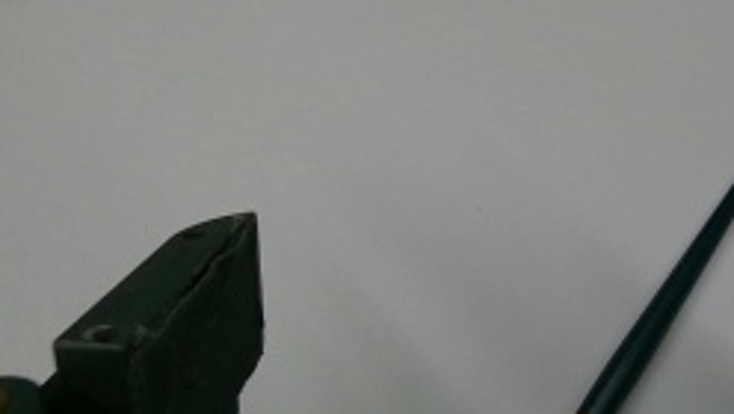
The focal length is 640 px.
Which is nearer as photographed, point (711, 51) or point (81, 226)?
point (81, 226)

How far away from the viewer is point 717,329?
152 millimetres

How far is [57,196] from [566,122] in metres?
0.166

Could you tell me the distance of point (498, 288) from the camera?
16.9 centimetres

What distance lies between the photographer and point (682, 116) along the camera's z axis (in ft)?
0.670

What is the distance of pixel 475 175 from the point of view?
198mm

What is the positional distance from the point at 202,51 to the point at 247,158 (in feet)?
0.224

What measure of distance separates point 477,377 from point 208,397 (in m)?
0.090

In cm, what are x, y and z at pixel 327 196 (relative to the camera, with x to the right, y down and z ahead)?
(-1.2, -0.3, 20.0)

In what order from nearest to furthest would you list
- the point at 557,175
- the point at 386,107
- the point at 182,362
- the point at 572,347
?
the point at 182,362, the point at 572,347, the point at 557,175, the point at 386,107

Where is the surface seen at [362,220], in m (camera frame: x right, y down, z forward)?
(-0.001, 0.004, 0.192)

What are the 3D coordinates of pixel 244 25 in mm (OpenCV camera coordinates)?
(-50, -75, 271)

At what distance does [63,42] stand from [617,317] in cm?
24.1

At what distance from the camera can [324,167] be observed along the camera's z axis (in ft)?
0.686

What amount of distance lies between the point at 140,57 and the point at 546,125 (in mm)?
161

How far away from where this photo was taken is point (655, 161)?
0.192 metres

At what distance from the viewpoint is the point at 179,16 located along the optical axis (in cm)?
28.1

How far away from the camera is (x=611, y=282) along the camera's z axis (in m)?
0.166

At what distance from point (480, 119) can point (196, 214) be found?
0.096 m

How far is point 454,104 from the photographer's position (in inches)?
8.72

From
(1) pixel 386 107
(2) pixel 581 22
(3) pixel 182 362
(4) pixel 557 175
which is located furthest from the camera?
(2) pixel 581 22

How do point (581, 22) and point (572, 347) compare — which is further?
point (581, 22)

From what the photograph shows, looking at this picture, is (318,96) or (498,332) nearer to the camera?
(498,332)
